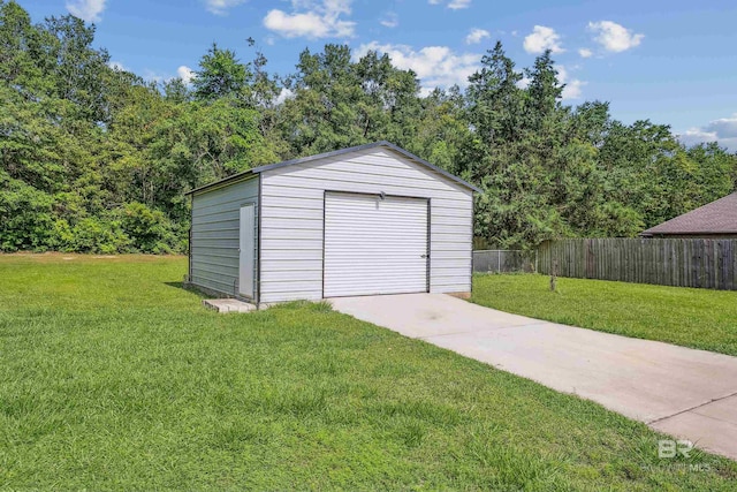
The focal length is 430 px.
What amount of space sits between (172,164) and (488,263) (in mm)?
16699

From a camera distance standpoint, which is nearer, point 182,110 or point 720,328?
point 720,328

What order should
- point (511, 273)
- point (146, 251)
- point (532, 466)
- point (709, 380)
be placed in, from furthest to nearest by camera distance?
point (146, 251), point (511, 273), point (709, 380), point (532, 466)

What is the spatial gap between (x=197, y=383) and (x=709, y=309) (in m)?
8.98

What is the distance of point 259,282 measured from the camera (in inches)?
289

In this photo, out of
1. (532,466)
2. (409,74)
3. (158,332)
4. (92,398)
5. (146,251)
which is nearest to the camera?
(532,466)

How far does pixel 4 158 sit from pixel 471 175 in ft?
69.8

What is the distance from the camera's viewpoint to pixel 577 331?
6.03 m

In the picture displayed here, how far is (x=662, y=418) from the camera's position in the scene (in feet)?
9.94

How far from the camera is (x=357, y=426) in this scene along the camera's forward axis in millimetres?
2799

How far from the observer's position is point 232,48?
2716cm

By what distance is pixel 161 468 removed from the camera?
224 centimetres

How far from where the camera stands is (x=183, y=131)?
22.9 m

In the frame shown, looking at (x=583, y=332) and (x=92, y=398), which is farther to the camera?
(x=583, y=332)

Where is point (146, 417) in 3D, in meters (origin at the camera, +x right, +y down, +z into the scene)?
(-1.46, 1.13, 2.85)

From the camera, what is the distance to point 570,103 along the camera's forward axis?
20.8 metres

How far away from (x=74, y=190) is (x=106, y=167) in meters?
2.15

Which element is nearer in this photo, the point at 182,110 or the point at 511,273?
the point at 511,273

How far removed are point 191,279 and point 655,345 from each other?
10010 millimetres

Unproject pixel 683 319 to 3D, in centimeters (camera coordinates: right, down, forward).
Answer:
(505, 118, 693)

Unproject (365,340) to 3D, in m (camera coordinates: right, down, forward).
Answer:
(-0.03, 1.14, 5.23)

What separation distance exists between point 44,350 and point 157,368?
1480mm

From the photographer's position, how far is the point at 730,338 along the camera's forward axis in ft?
18.4
